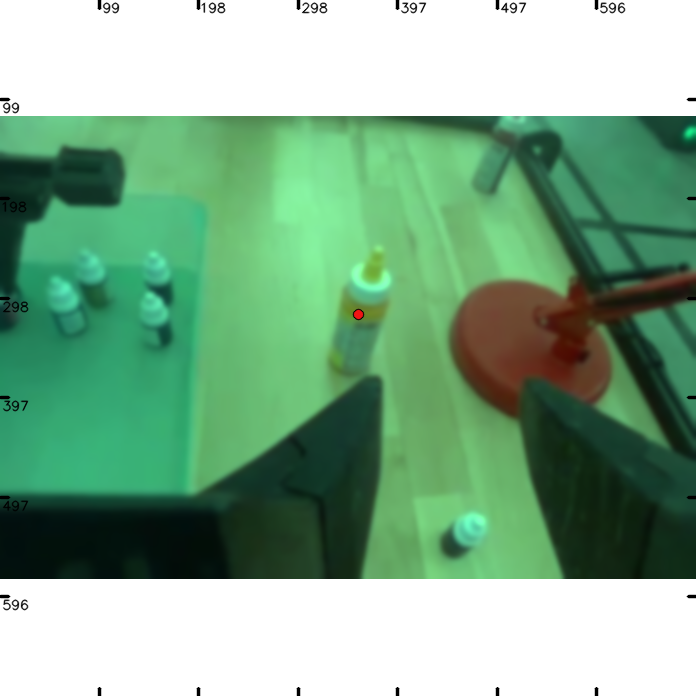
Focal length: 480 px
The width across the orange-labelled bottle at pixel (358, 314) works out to 0.032 metres.
